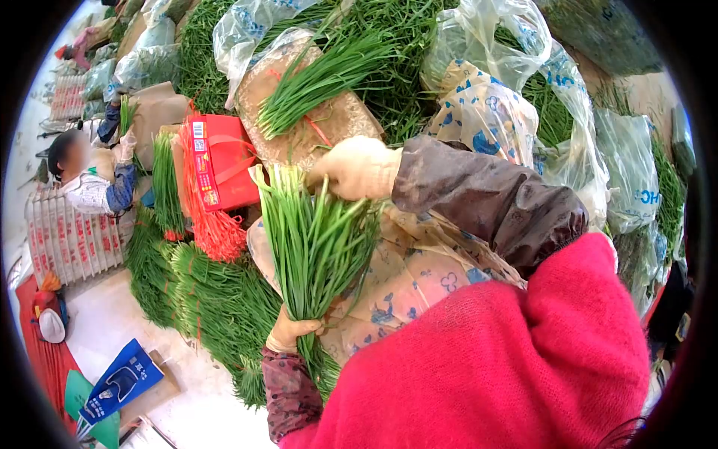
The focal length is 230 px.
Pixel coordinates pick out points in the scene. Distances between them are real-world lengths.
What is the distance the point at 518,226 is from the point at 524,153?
0.642 ft

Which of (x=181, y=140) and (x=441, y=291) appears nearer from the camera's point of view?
(x=441, y=291)

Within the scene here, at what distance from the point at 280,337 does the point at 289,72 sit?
0.605 metres

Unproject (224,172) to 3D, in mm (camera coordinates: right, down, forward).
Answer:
(-348, -147, 540)

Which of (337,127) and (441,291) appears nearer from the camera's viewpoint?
(441,291)

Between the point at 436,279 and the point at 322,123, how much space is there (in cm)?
46.8

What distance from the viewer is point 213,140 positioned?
1.681ft

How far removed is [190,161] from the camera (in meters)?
0.509

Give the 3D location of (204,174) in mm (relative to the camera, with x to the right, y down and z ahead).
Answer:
(-389, -138, 502)

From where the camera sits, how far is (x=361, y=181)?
26.6 centimetres

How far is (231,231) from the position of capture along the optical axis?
0.542 meters

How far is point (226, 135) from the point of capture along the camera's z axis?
21.75 inches

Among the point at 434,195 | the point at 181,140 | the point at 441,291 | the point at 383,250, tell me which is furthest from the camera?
the point at 181,140

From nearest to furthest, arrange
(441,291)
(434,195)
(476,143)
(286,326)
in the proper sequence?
1. (434,195)
2. (441,291)
3. (476,143)
4. (286,326)

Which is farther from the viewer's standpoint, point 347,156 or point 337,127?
point 337,127

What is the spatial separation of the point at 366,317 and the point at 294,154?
460mm

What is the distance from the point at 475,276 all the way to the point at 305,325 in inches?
10.86

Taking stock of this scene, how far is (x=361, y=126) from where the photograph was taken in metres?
0.519

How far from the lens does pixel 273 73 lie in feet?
1.705

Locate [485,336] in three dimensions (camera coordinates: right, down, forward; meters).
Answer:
(0.116, 0.096, 0.160)

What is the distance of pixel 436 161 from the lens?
22.6 cm

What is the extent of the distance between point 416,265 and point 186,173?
0.638 meters

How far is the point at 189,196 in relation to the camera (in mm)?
533
